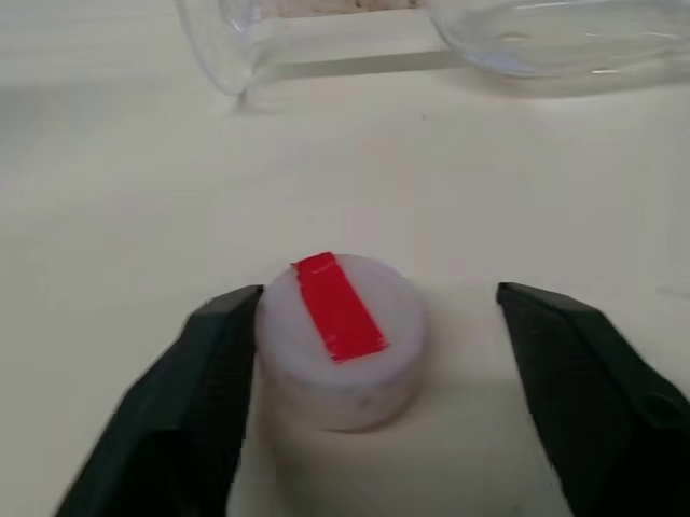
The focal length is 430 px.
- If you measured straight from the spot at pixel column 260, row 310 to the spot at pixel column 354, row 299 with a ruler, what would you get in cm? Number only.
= 2.1
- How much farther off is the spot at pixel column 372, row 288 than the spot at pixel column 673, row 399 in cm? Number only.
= 3.2
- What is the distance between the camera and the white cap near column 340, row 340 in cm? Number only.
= 8.5
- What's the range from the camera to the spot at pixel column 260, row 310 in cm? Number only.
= 9.3
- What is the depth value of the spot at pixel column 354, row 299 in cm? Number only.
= 9.0
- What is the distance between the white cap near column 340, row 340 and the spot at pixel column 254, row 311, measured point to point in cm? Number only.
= 2.0
